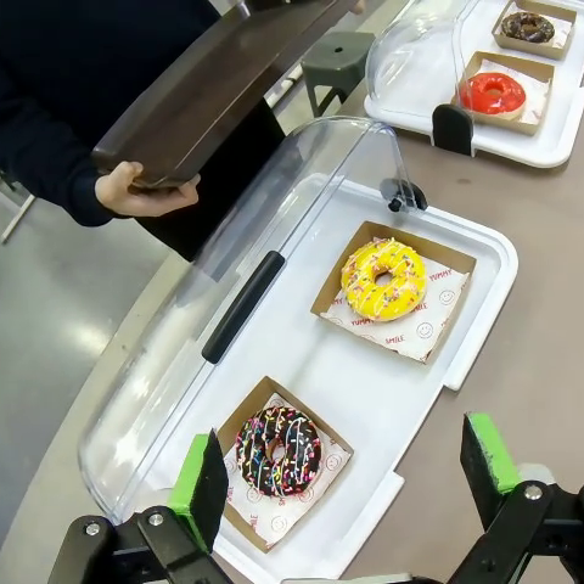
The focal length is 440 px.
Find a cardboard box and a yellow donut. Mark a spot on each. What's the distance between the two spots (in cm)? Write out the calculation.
Cardboard box: pixel (500, 37), depth: about 59.1 cm
Yellow donut: pixel (389, 301), depth: about 45.5 cm
Difference in the image plane: about 47.7 cm
Depth difference = 59.1 - 45.5 = 13.6 cm
Total distance = sqrt(difference in the image plane^2 + depth difference^2) = sqrt(47.7^2 + 13.6^2) = 49.6 cm
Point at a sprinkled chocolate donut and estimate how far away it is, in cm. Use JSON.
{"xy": [276, 426], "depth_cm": 42.4}
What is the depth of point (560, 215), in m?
0.48
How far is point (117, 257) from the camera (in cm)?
199.9
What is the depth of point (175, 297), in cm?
36.5
